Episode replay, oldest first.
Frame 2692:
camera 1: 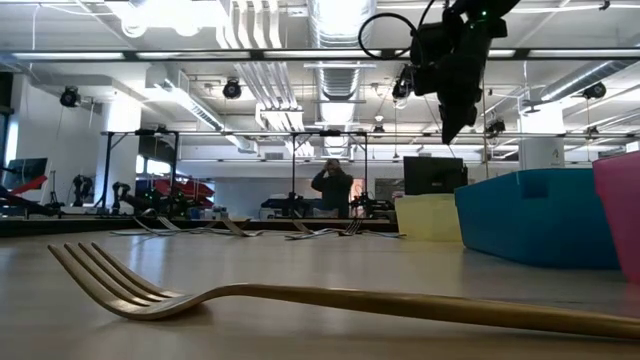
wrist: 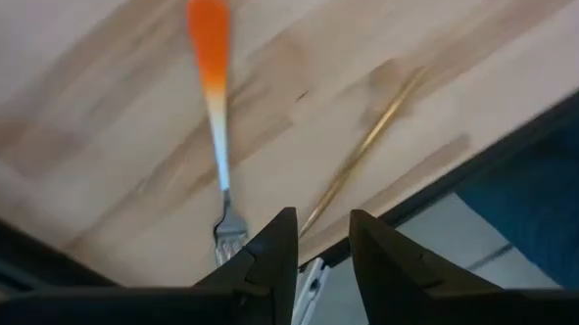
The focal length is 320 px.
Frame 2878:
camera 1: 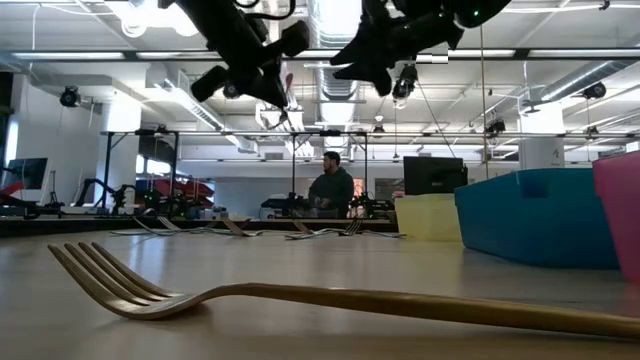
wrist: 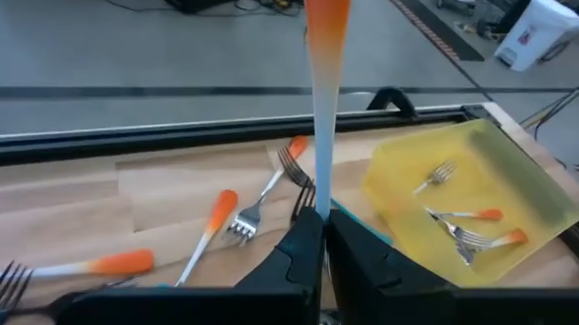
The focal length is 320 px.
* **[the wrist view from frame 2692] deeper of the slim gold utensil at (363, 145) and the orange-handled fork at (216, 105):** slim gold utensil
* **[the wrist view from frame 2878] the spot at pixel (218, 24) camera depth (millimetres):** 2236
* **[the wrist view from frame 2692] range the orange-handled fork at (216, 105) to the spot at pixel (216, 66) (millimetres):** 19
